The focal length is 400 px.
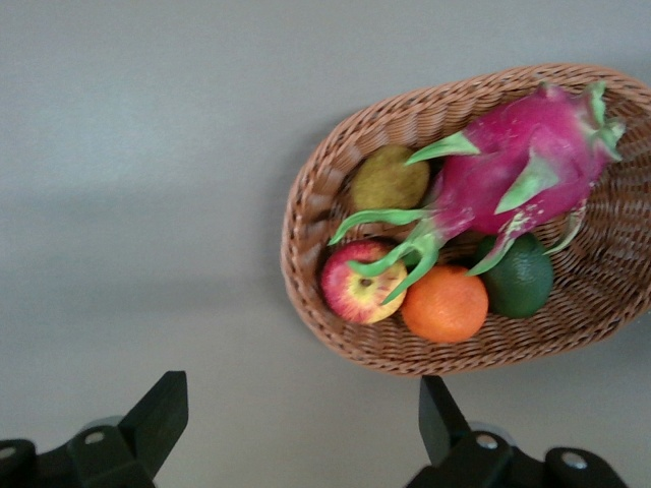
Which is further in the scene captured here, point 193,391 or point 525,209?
point 193,391

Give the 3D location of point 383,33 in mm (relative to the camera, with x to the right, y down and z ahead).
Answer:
(49, -190, 345)

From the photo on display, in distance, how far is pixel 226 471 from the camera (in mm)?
448

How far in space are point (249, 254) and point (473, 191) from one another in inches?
8.50

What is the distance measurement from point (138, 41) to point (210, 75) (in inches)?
2.67

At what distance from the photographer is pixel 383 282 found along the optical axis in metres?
0.32

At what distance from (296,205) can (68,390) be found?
1.107 ft

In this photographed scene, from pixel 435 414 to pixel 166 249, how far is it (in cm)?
33.2

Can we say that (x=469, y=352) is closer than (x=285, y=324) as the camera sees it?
Yes

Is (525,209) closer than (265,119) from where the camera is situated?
Yes

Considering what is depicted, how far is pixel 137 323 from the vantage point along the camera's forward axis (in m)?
0.41

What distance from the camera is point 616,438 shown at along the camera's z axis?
1.464 ft

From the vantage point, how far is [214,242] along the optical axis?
387 mm

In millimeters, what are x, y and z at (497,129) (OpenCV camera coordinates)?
(119, -83, 276)

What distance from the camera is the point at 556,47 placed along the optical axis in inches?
13.73

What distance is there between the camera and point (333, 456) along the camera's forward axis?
44.4cm

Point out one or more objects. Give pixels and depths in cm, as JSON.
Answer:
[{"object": "apple", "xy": [358, 290], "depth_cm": 32.0}, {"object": "basket", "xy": [311, 207], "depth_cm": 32.2}]

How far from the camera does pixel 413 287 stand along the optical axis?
1.093 feet
